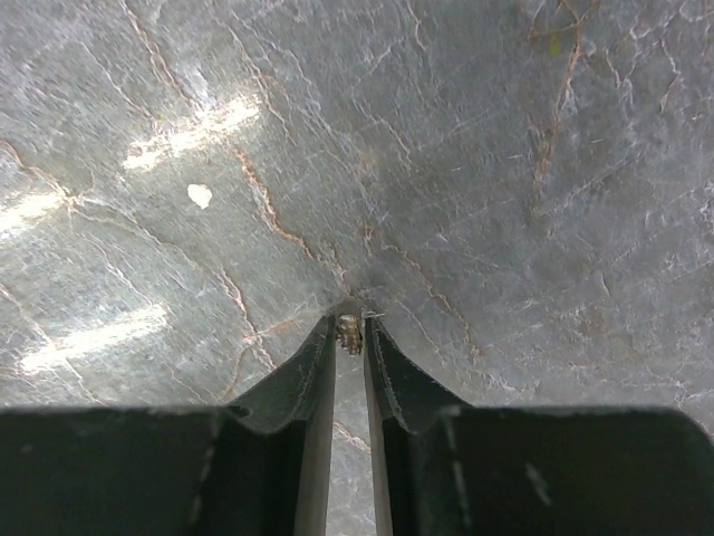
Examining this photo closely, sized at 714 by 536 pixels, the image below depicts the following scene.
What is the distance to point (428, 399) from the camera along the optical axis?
82mm

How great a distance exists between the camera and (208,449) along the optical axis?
3.4 cm

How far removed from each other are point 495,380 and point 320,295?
0.082 metres

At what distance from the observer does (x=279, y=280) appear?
0.141 metres

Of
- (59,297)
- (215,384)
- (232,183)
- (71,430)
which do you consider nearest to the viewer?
(71,430)

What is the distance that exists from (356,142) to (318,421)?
71 mm

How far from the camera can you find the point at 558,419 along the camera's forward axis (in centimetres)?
3.4

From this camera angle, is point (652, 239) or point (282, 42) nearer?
point (282, 42)

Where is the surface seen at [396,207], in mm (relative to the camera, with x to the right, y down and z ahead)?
(12, -18, 127)

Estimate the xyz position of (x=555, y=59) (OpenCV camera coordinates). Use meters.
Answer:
(0.049, -0.051, 0.105)

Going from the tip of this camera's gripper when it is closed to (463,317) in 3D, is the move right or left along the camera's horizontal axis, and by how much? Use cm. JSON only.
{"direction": "right", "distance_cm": 4.0}

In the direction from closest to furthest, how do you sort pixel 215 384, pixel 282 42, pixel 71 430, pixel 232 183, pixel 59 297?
pixel 71 430 < pixel 282 42 < pixel 232 183 < pixel 59 297 < pixel 215 384

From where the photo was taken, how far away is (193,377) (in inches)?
6.56

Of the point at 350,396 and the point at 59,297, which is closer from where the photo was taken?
the point at 59,297

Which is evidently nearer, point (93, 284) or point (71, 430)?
point (71, 430)

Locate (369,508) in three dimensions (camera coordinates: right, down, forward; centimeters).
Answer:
(0.8, 12.8, 23.2)

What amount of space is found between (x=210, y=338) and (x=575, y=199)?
12.7 centimetres

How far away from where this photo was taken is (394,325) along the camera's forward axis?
0.507ft

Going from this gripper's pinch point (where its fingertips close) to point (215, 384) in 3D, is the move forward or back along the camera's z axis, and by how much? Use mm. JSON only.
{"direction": "forward", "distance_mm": 20}

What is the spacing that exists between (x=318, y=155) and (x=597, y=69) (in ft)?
0.239

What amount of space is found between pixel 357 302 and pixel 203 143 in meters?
0.069

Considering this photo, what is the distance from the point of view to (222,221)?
0.128 meters

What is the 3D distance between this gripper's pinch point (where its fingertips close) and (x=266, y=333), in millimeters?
30

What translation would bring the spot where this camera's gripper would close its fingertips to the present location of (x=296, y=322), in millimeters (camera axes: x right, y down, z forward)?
(-18, -2, 3)

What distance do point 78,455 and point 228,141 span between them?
95 millimetres

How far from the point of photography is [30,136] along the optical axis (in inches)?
4.36

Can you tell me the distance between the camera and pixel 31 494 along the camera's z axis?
0.102ft
